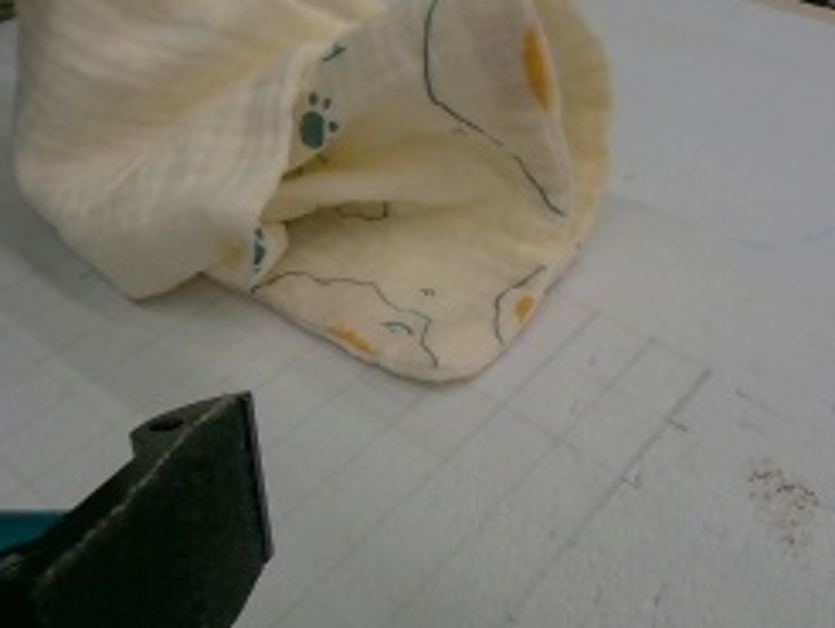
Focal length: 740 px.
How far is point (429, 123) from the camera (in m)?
0.22
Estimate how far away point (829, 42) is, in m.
0.37
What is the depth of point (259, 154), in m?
0.21
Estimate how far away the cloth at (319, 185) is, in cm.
23.9
